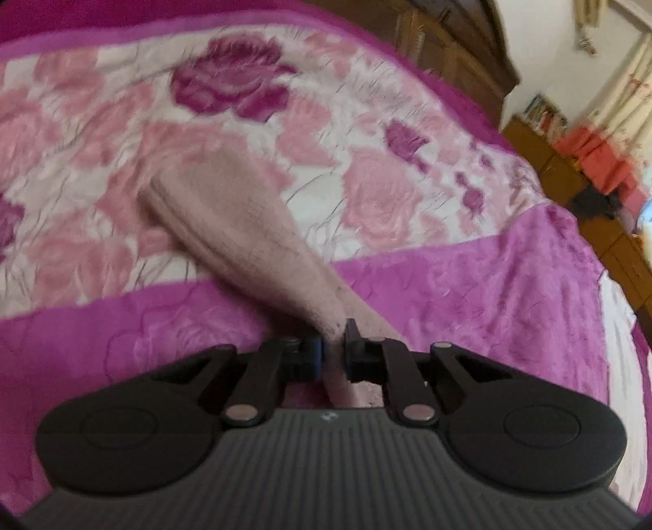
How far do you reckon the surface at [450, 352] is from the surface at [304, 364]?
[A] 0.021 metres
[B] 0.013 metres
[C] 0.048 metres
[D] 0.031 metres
C
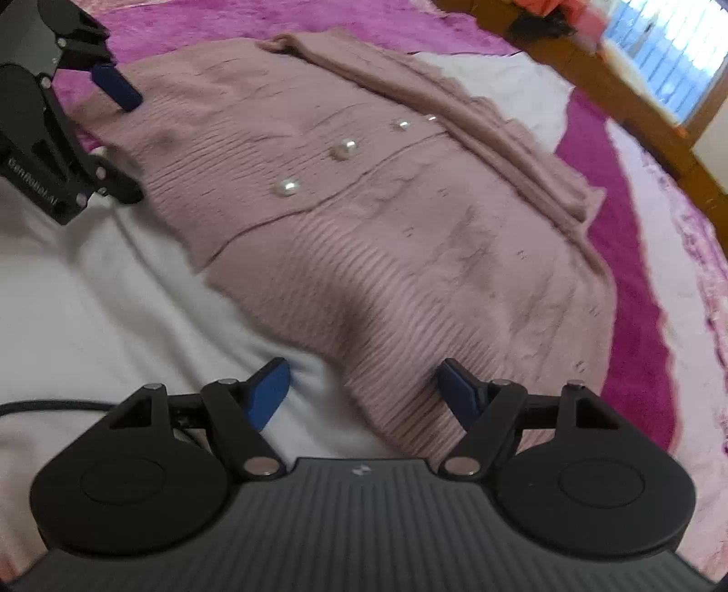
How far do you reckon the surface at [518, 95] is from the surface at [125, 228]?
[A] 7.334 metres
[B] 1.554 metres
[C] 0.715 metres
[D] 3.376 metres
C
